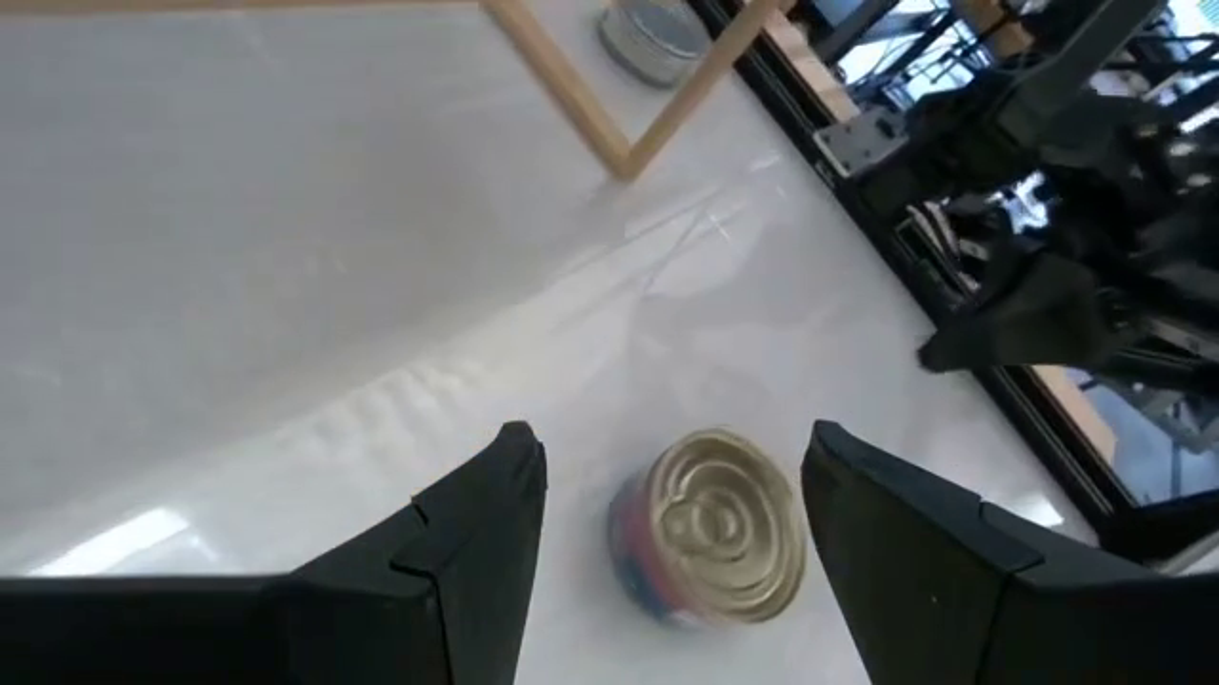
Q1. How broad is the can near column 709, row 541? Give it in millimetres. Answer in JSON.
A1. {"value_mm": 92}

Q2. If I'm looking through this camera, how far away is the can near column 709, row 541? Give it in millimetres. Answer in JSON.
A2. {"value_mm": 265}

